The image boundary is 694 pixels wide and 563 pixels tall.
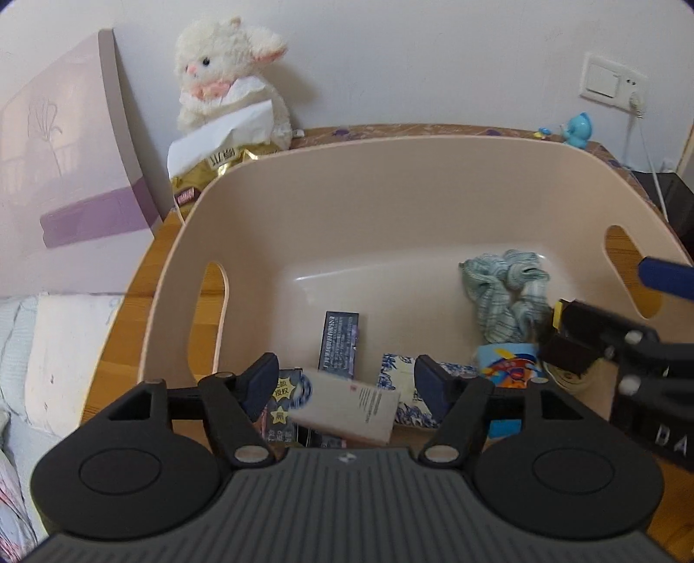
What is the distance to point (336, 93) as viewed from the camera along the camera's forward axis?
1.467ft

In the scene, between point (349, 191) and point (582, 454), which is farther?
point (349, 191)

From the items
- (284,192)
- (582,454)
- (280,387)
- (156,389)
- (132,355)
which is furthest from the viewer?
(132,355)

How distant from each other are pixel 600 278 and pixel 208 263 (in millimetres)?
293

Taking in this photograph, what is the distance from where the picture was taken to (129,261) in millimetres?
567

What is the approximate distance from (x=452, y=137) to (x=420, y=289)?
0.124m

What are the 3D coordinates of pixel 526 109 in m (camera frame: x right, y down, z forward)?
(0.304, -0.299, 0.435)

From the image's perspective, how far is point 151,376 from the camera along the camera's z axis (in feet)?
0.366

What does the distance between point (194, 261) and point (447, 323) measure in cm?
18.5

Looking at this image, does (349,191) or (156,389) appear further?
(349,191)

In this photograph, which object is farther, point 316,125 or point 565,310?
point 316,125

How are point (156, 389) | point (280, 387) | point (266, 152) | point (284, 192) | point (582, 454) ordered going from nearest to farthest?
point (582, 454) → point (156, 389) → point (280, 387) → point (284, 192) → point (266, 152)

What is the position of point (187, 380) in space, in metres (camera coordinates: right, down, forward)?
(-0.077, 0.046, 0.137)

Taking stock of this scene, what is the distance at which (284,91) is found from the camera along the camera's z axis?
17.40 inches

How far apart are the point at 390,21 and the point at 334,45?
0.092 metres

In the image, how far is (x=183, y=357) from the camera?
13.9 cm

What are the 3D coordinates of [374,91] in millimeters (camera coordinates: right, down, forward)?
(41, -301, 442)

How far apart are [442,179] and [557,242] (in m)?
0.131

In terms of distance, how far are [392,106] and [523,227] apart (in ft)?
1.053

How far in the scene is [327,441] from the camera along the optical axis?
17.9 cm

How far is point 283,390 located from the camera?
199mm

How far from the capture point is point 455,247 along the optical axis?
0.274 metres

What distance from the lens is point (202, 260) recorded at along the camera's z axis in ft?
0.584
